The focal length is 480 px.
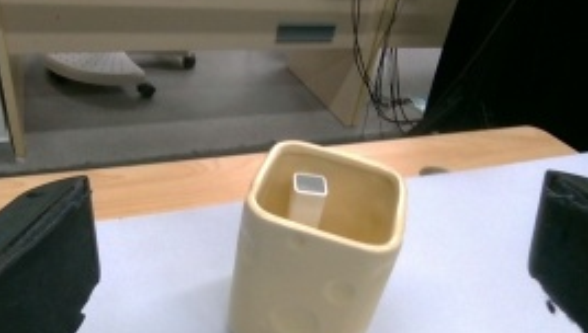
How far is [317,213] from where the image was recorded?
0.291 m

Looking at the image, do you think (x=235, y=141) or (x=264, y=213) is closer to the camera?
(x=264, y=213)

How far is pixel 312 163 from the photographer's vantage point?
297 millimetres

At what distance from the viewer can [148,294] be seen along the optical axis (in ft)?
1.030

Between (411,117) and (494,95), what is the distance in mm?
501

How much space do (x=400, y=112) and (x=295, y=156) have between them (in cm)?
181.4

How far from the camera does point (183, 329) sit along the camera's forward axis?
298 mm

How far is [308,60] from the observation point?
6.811 feet

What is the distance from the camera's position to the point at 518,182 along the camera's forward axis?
1.703 ft

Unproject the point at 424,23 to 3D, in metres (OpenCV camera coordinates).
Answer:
(0.464, -0.514, 1.730)

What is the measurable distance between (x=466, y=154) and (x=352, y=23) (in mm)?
1117

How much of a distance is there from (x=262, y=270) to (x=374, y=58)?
1585mm

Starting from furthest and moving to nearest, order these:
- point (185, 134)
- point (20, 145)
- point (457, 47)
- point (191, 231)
point (185, 134) → point (457, 47) → point (20, 145) → point (191, 231)

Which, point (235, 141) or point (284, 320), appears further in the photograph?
point (235, 141)

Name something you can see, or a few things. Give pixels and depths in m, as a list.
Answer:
- cup (317, 257): 0.234 m
- tube (306, 198): 0.284 m

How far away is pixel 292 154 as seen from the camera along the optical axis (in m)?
0.293

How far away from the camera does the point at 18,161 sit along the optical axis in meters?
1.369

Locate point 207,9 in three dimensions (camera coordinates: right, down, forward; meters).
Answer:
(-0.255, -0.460, 1.380)
